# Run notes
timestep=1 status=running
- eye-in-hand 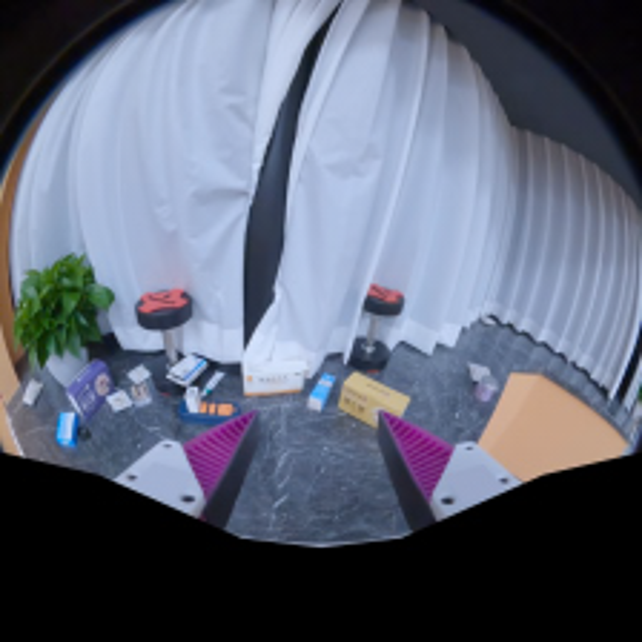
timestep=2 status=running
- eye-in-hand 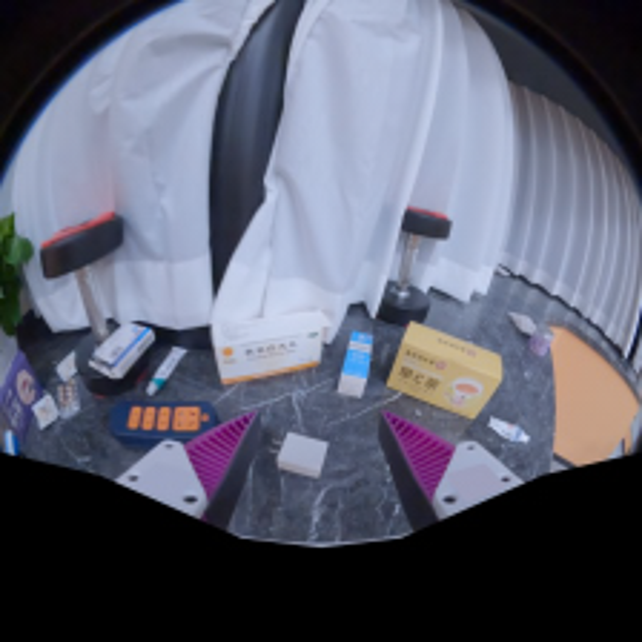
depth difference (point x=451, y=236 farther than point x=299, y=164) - 36.2 centimetres.
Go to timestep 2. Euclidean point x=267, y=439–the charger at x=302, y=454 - 5.9 centimetres.
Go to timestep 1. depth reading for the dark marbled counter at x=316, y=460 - 51.2 centimetres.
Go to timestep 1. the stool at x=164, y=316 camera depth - 50.3 centimetres.
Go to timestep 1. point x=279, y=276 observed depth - 63.4 centimetres.
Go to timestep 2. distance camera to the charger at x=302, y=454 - 26.0 centimetres.
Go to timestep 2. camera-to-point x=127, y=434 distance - 21.7 centimetres.
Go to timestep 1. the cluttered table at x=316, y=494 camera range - 42.7 centimetres.
